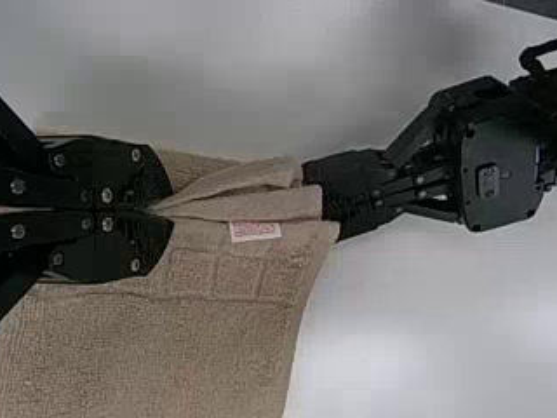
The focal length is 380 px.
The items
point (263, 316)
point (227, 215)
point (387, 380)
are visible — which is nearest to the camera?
point (227, 215)

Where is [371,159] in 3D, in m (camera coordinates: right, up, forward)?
(0.059, 0.031, 0.235)

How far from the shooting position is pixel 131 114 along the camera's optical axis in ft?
0.772

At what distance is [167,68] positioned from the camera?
0.235 meters

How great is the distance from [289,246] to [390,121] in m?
0.132

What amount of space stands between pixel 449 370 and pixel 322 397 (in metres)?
0.142

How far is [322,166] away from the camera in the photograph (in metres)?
0.241

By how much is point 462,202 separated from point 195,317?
184 mm

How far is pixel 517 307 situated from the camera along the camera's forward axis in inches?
15.16

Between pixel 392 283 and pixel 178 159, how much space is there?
0.680 feet

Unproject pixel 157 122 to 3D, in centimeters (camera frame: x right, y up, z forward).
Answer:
(-7.5, 5.4, 24.1)

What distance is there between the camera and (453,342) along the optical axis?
0.367 meters

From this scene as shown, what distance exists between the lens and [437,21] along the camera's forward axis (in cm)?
28.0

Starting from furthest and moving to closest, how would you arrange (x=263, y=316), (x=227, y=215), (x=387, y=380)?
1. (x=387, y=380)
2. (x=263, y=316)
3. (x=227, y=215)

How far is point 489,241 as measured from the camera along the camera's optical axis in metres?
0.351

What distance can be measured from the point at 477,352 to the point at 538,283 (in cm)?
10.0

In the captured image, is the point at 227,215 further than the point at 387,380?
No

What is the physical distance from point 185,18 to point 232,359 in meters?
0.224

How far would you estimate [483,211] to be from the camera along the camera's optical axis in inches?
8.97

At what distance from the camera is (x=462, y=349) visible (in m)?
0.374

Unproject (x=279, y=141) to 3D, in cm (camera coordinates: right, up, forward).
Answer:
(0.1, 4.7, 26.7)

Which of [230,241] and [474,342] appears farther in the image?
[474,342]

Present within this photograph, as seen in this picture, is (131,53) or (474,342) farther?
(474,342)
